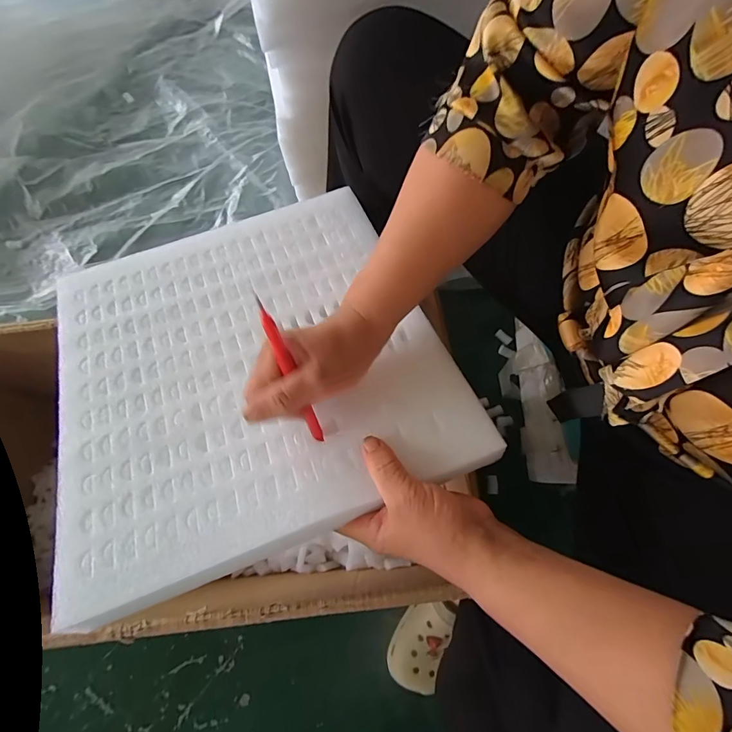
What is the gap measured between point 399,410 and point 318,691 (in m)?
0.535

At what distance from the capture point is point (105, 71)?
3.332 ft

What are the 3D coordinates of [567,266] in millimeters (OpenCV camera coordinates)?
(177, -88, 360)

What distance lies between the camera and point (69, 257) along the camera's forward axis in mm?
861

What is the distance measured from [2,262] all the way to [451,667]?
1.159 m

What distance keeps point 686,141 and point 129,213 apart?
1.003 meters

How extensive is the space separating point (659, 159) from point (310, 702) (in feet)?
2.476

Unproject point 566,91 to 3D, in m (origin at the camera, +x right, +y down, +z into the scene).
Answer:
(0.123, -0.168, 0.251)

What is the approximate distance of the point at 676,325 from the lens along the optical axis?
20.7cm

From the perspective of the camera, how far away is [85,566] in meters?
0.287

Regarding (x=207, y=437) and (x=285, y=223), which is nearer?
(x=207, y=437)

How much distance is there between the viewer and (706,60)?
167 mm

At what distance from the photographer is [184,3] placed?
111.3 cm

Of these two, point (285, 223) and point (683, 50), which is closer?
point (683, 50)

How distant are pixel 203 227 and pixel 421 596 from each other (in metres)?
0.836

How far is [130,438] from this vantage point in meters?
0.342

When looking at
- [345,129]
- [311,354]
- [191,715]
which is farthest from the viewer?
[191,715]

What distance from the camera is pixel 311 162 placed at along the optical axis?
0.658 metres

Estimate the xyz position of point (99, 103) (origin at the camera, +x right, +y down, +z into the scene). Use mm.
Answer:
(-662, -651, 1016)

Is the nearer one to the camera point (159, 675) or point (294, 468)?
point (294, 468)

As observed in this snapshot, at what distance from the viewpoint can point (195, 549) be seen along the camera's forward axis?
287 millimetres

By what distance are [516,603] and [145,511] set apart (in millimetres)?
265

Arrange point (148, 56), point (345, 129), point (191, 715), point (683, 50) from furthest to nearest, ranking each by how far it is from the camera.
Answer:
1. point (148, 56)
2. point (191, 715)
3. point (345, 129)
4. point (683, 50)
